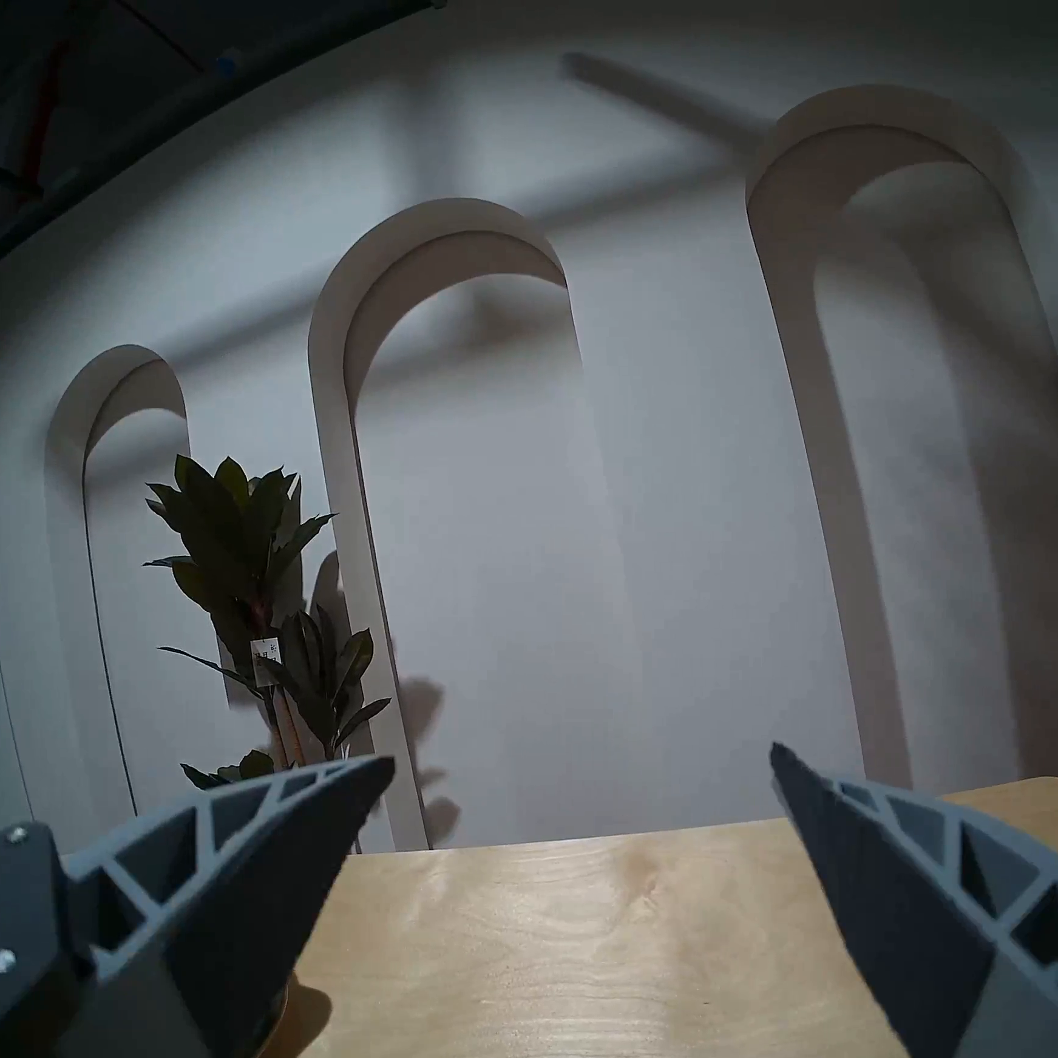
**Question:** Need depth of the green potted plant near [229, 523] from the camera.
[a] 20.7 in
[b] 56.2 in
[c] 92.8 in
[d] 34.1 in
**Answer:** b

